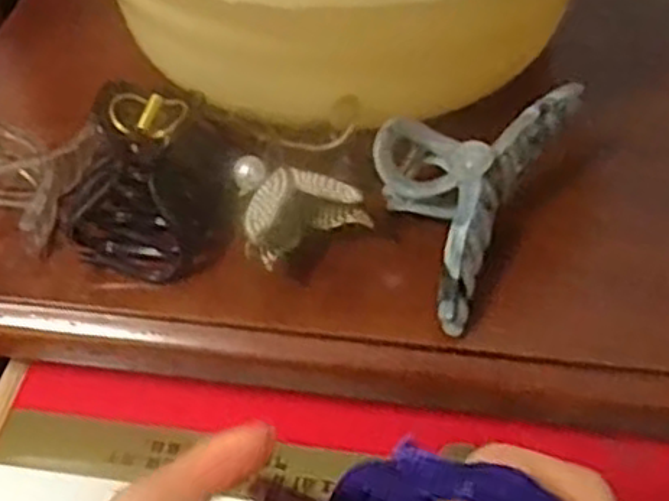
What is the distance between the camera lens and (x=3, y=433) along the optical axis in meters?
0.41

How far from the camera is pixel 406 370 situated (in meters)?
0.36

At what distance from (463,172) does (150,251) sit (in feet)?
0.46

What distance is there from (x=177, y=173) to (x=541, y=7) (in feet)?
0.67

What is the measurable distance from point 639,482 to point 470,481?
8.82 inches

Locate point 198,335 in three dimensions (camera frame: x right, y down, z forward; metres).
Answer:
(-0.057, 0.036, 0.373)

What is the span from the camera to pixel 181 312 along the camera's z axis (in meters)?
0.38

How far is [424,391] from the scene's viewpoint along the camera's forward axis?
1.200ft

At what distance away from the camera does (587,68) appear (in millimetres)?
494

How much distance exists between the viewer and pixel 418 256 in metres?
0.40

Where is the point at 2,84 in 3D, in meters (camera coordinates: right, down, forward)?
(-0.190, -0.095, 0.506)

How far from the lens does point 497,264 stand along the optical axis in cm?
39.3

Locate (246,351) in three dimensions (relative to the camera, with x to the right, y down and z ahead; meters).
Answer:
(-0.037, 0.042, 0.373)

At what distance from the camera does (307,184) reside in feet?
1.23

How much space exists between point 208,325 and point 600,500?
19.2 centimetres

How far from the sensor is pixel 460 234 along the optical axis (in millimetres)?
359

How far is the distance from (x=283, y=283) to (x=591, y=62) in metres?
0.23
